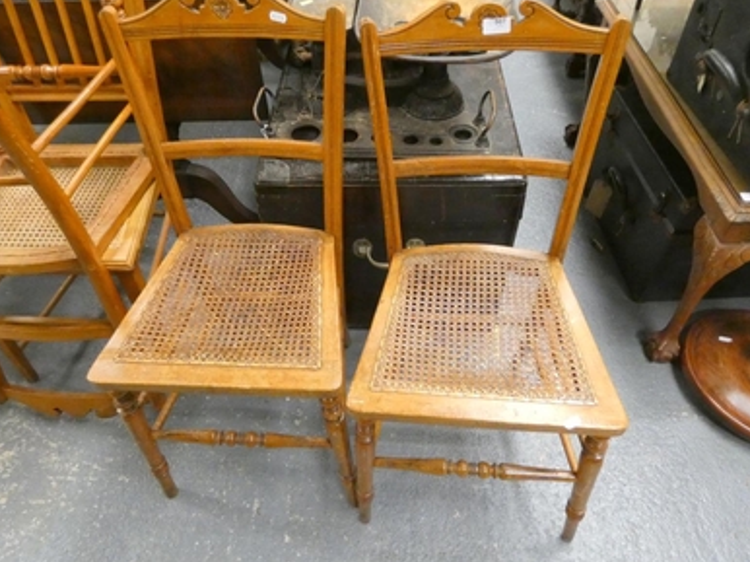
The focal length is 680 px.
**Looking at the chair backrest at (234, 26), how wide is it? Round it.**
15 inches

